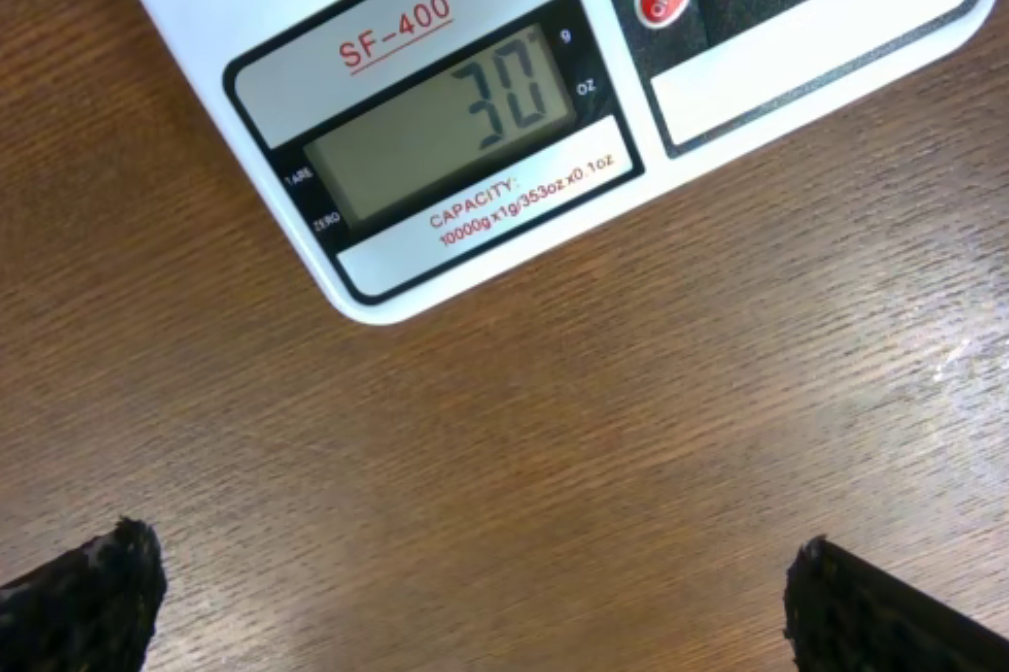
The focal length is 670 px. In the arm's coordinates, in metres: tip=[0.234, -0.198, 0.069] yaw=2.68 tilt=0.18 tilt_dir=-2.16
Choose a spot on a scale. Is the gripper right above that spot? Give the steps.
Scale: pixel (460, 106)
Where the gripper would land: (477, 379)
Offset right in the picture ≈ -0.003 m
Offset up in the picture ≈ 0.065 m
Picture right, in the arm's axes = (cos(yaw), sin(yaw)) = (cos(2.68), sin(2.68)) = (-0.895, 0.445)
Picture up, in the arm's axes = (-sin(yaw), cos(yaw)) = (-0.445, -0.895)
Move = offset right * picture right + offset up * picture up = -0.003 * (-0.895, 0.445) + 0.065 * (-0.445, -0.895) = (-0.026, -0.060) m
New position = tip + move = (0.234, -0.198) + (-0.026, -0.060) = (0.208, -0.258) m
Distance to move = sqrt((-0.026)^2 + (-0.060)^2) = 0.065 m
Lined up (within 0.02 m)? 0.065 >= 0.02, so no
